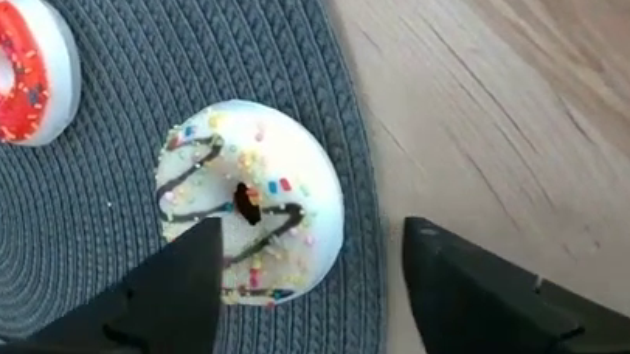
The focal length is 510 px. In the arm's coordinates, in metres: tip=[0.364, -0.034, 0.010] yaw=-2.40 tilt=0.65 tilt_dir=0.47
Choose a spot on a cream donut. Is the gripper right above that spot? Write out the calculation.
Cream donut: pixel (250, 199)
Going straight down, the gripper lands at: (322, 238)
Gap right in the picture ≈ -0.012 m
Gap up in the picture ≈ 0.009 m
Picture right, in the arm's axes = (cos(yaw), sin(yaw)) = (cos(-2.40), sin(-2.40)) = (-0.737, -0.675)
Picture up, in the arm's axes = (-sin(yaw), cos(yaw)) = (0.675, -0.737)
Move = gap right * picture right + gap up * picture up = -0.012 * (-0.737, -0.675) + 0.009 * (0.675, -0.737) = (0.015, 0.001) m
Goal = tip + move = (0.364, -0.034) + (0.015, 0.001) = (0.379, -0.033) m
Length of the move = sqrt(0.015^2 + 0.001^2) = 0.015 m
Lined up (within 0.02 m)? 0.015 < 0.02, so yes
